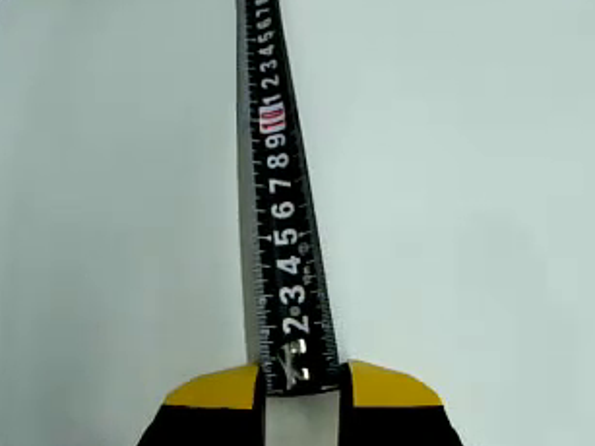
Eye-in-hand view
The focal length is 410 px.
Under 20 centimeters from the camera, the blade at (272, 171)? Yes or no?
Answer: Yes.
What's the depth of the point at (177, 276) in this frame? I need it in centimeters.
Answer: Somewhere near 14.3 centimeters.
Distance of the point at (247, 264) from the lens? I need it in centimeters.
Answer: 14.5 centimeters.
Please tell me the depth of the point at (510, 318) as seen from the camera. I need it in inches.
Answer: Depth: 5.5 inches.
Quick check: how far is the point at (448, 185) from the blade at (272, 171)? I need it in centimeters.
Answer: Roughly 7.1 centimeters in a straight line.
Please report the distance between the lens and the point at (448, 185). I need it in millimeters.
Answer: Close to 158 millimeters.
